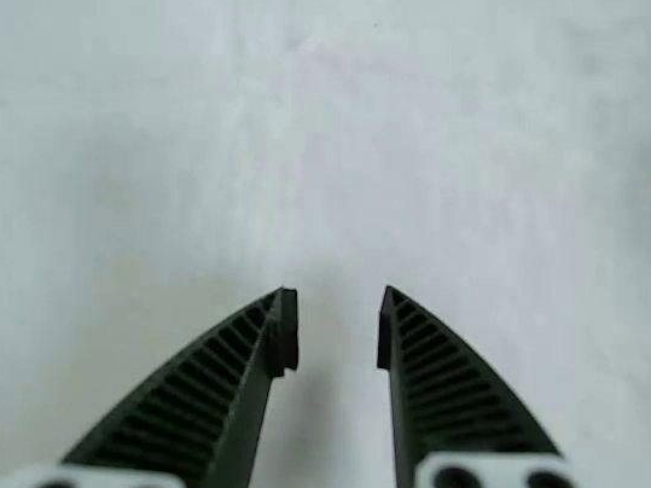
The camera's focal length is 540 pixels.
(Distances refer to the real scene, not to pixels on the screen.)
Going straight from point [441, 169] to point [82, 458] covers 12 cm.
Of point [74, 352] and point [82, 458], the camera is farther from point [74, 352].
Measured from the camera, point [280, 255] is 17 cm away.
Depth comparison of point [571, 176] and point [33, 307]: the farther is point [33, 307].
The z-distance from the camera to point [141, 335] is 17 cm.
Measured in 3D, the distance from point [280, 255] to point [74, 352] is 7 cm.
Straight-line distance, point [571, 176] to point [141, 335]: 14 cm.
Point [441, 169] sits 16 cm from the camera.
